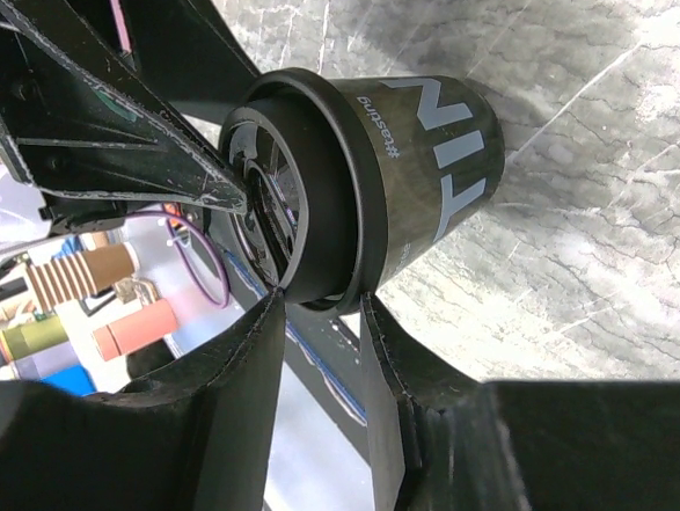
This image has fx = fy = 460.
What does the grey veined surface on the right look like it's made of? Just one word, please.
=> Marble
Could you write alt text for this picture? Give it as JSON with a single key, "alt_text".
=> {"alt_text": "Black gripper parts around a dark cup with a black lid lying on its side on a grey veined surface, with assorted colourful items in the background at left."}
Given pixel (637, 89) and pixel (219, 50), return the one closer to the camera. Answer in a sentence.
=> Weighing pixel (637, 89) against pixel (219, 50) for camera distance, the nearer is pixel (637, 89).
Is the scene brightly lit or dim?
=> Brightly lit
